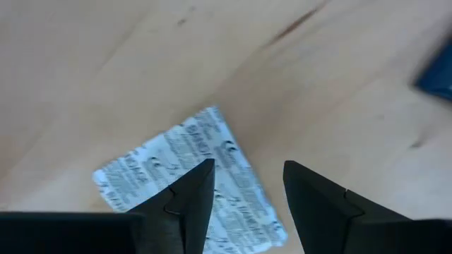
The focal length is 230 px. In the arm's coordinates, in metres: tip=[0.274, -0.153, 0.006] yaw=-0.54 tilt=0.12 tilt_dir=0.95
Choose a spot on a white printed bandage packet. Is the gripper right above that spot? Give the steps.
White printed bandage packet: pixel (245, 230)
Going straight down, the gripper lands at: (246, 158)
Offset right in the picture ~ -0.001 m
Offset up in the picture ~ -0.046 m
Picture right, in the arm's axes = (cos(yaw), sin(yaw)) = (cos(-0.54), sin(-0.54)) = (0.858, -0.514)
Picture up, in the arm's axes = (-sin(yaw), cos(yaw)) = (0.514, 0.858)
Move = offset right * picture right + offset up * picture up = -0.001 * (0.858, -0.514) + (-0.046) * (0.514, 0.858) = (-0.025, -0.039) m
Goal = tip + move = (0.274, -0.153) + (-0.025, -0.039) = (0.249, -0.192) m
Distance to move = sqrt((-0.025)**2 + (-0.039)**2) = 0.046 m
Lined up (within 0.02 m)? 0.046 >= 0.02, so no
